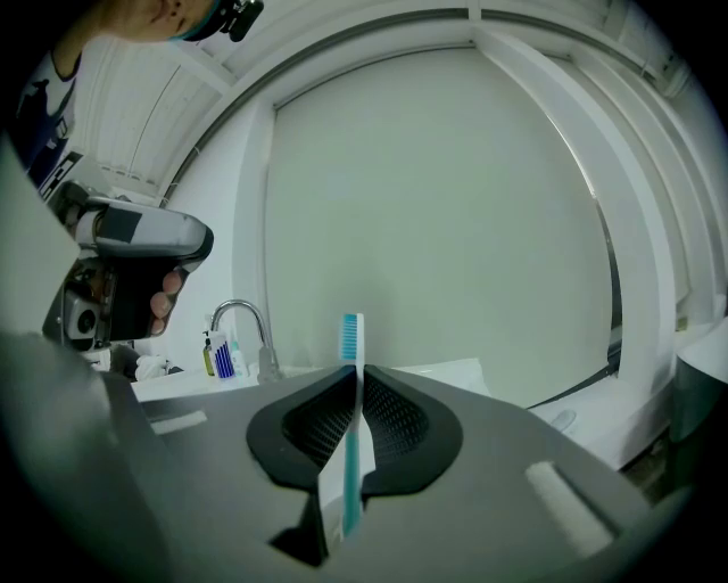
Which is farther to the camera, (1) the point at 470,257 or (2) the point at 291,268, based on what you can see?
(2) the point at 291,268

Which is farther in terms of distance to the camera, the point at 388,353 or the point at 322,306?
the point at 322,306

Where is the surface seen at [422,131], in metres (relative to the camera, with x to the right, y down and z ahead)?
(0.254, -0.669, 0.567)

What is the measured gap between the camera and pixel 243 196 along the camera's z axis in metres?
0.687

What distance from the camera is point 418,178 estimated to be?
57.4 centimetres

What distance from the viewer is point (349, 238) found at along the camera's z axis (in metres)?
0.640

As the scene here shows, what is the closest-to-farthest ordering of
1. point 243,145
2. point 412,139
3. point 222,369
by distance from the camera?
point 222,369 < point 412,139 < point 243,145

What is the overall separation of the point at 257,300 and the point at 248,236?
303mm

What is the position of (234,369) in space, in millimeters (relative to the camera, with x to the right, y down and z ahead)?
(-454, 290, 489)

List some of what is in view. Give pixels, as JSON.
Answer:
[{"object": "teal toothbrush", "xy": [354, 420]}]

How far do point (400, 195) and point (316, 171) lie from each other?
0.428 m

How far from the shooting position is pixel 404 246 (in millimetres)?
584

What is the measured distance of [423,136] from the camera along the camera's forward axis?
0.566 meters

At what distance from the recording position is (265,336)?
1.419 feet

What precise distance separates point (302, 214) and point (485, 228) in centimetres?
73.4

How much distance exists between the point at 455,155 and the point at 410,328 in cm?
69.1

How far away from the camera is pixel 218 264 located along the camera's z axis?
65.2cm

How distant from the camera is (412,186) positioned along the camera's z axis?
58.0 cm
